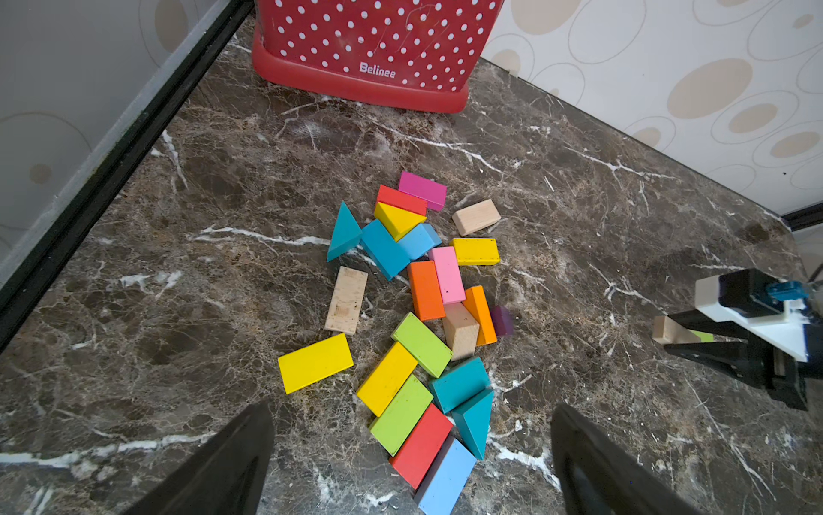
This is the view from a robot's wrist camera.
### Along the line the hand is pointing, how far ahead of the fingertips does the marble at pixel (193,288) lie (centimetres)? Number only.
15.9

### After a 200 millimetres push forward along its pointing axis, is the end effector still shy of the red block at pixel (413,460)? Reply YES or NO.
NO

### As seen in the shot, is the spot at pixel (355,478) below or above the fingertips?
below

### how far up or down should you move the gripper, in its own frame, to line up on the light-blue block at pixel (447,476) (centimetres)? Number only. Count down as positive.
19.6

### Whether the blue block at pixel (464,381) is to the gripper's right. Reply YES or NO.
YES

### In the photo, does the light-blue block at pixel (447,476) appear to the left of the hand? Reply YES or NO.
NO

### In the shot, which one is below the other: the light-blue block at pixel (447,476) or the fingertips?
the light-blue block at pixel (447,476)

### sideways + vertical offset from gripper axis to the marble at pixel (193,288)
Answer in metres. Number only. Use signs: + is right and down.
-0.195, 0.054

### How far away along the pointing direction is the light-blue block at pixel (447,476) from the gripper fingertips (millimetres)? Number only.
86

